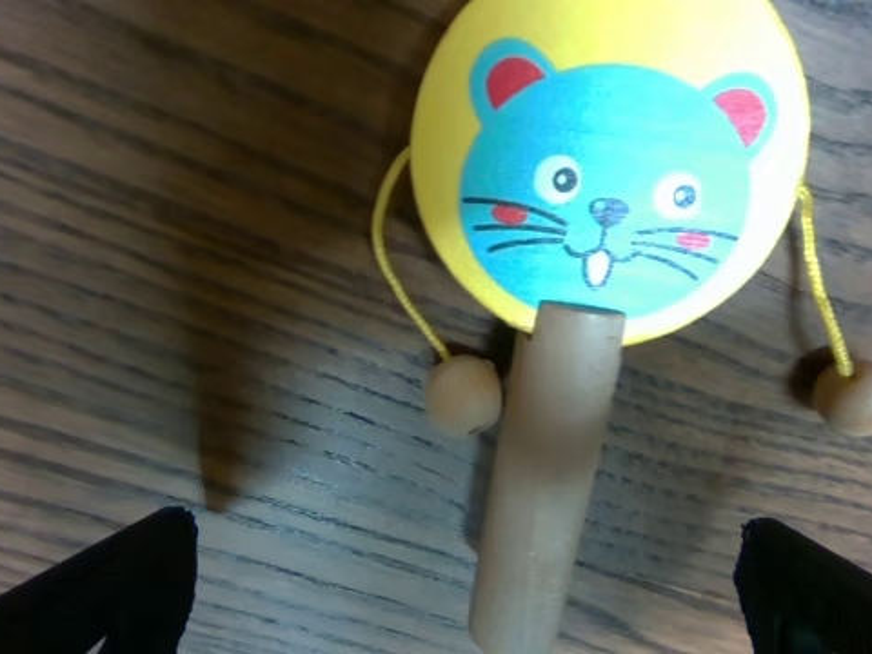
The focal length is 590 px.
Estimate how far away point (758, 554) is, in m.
0.090
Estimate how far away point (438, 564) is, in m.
0.110
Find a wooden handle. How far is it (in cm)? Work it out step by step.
Position in the image: (567, 360)
Edges: (492, 472), (589, 490)
Span in pixels = √((589 - 492)² + (490 - 472)²) = 99 px
True span ≈ 1.4 cm
Depth = focal length · true span / span in pixels = 590 · 1.4 / 99 = 8.3 cm
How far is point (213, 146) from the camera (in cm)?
8.3
